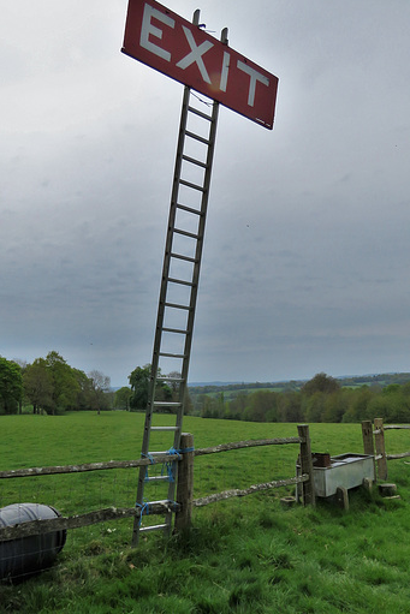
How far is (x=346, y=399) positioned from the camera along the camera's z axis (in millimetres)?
54909

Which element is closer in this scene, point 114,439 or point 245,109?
point 245,109

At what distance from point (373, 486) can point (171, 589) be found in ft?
16.8

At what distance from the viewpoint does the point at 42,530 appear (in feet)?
12.2

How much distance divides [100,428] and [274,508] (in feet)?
92.8

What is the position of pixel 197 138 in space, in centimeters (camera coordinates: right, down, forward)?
(-10, -216, 556)

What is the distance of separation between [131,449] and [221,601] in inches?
631

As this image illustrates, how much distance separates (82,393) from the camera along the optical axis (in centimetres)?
7222

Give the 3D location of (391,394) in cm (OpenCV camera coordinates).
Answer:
(2193, 1046, 5061)

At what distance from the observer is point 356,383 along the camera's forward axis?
75390 mm

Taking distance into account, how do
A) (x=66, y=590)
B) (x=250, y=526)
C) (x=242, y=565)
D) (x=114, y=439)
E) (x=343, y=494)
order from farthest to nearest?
(x=114, y=439) → (x=343, y=494) → (x=250, y=526) → (x=242, y=565) → (x=66, y=590)

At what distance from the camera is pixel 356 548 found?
5.31 m

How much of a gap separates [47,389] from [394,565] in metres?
65.4

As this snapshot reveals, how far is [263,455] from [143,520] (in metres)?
10.5

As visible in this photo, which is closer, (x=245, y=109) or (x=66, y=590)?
(x=66, y=590)

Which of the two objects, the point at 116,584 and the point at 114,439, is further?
the point at 114,439

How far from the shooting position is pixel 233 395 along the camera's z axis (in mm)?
70185

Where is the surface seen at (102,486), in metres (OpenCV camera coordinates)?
(-2.57, 4.51, 10.34)

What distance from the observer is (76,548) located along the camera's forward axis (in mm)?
5151

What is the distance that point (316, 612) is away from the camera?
3.75 m

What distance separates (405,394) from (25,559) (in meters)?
52.4

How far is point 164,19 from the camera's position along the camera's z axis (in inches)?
200

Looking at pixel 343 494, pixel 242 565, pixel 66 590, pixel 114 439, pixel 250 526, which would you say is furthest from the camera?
pixel 114 439
